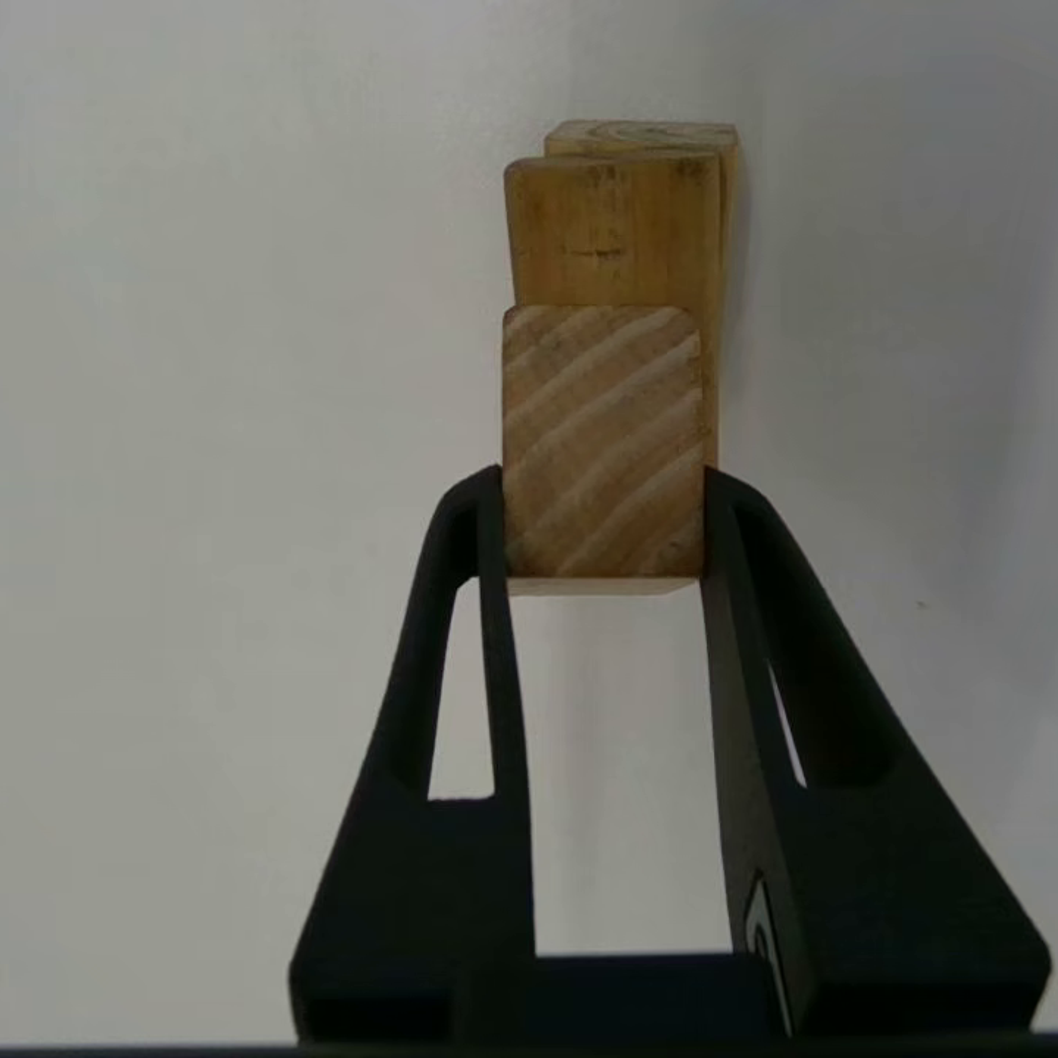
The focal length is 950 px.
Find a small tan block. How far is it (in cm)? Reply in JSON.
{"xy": [601, 362], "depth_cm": 11.7}
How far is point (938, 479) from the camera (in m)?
0.186
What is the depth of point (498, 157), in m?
0.169
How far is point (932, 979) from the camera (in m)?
0.064
